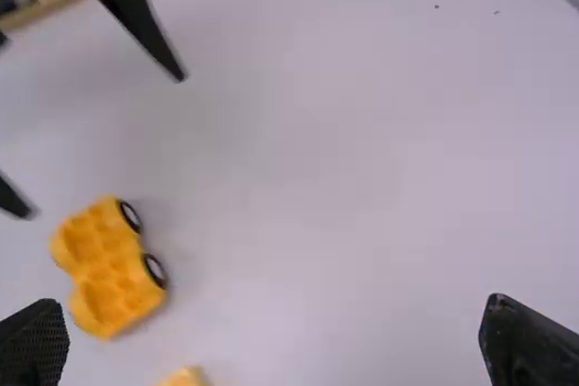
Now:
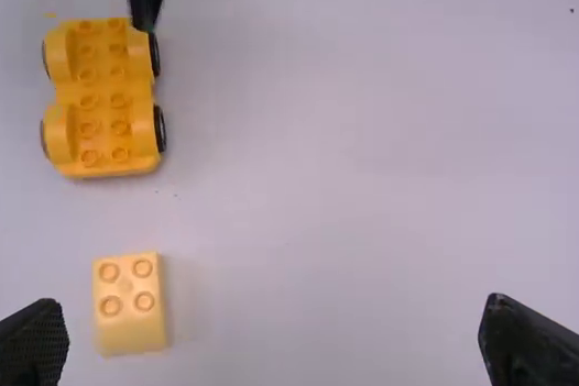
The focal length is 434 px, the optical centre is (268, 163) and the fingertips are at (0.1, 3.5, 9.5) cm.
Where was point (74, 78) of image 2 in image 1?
[80, 263]
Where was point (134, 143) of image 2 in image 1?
[139, 291]
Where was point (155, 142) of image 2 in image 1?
[154, 283]
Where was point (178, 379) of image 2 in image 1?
out of view
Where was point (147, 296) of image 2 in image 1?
out of view
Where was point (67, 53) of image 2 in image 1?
[68, 247]
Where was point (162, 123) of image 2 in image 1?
[157, 265]
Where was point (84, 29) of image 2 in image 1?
[74, 225]
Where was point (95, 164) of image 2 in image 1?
[118, 320]
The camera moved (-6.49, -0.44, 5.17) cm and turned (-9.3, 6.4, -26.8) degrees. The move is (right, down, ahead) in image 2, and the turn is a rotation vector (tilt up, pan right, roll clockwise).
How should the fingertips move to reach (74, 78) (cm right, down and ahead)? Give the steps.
Same point in image 1: (80, 263)
Lens distortion: small
Without the rotation = (80, 263) rotated by (9.3, -6.4, 26.8) degrees = (12, 86)
Parallax in x = 12 − 74 = -62 px
Pixels from centre = 12 − 268 = -256 px
Depth = (focal length × move right − pixels from centre × move ahead) / parallax = (434 × (-6.49) − (-256) × 5.17) / (-62) = (-2816.66 − (-1323.52)) / (-62) = -1493.14 / (-62) = 24.1 cm
Right of the camera ≈ -11.0 cm
Down from the camera ≈ -4.8 cm
Offset = (right, down, depth) − fingertips = (-11.0, -4.8, 24.1) − (0.1, 3.5, 9.5) = (-11.1, -8.3, 14.6) cm
Is that point where the fingertips would close? no
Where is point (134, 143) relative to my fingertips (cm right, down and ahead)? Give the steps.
Same point in image 1: (139, 291)
Lens distortion: small
Without the rotation = (139, 291) rotated by (9.3, -6.4, 26.8) degrees = (60, 140)
Parallax in x = 60 − 134 = -74 px
Pixels from centre = 60 − 268 = -208 px
Depth = (focal length × move right − pixels from centre × move ahead) / parallax = (434 × (-6.49) − (-208) × 5.17) / (-74) = (-2816.66 − (-1075.36)) / (-74) = -1741.3 / (-74) = 23.5 cm
Right of the camera = (x − centre x) × depth / focal length = (134 − 268) × 23.5 / 434 = -7.3 cm
Down from the camera = (y − centre y) × depth / focal length = (143 − 163) × 23.5 / 434 = -1.1 cm
Offset = (right, down, depth) − fingertips = (-7.3, -1.1, 23.5) − (0.1, 3.5, 9.5) = (-7.4, -4.6, 14.0) cm
Is that point where the fingertips would close? no
